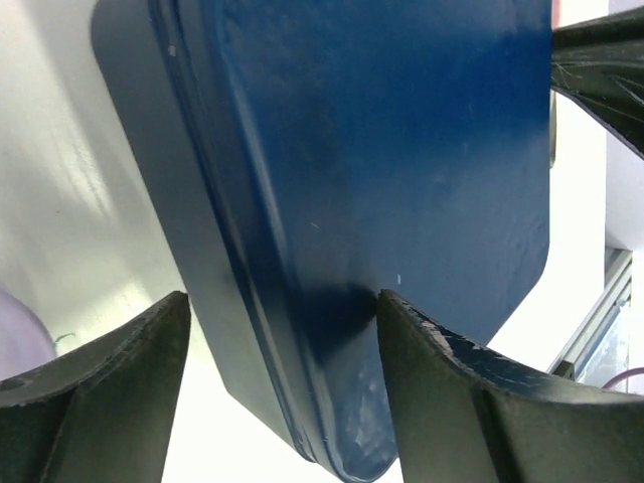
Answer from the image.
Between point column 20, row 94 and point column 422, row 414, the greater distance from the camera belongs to point column 20, row 94.
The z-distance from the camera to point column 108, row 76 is 0.131 metres.
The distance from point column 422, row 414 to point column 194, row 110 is 0.088 metres.
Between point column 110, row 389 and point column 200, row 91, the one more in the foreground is point column 110, row 389.
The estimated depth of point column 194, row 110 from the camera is 0.102 metres.
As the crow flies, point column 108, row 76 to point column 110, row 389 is 0.100 metres.
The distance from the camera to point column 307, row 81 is 0.112 metres.
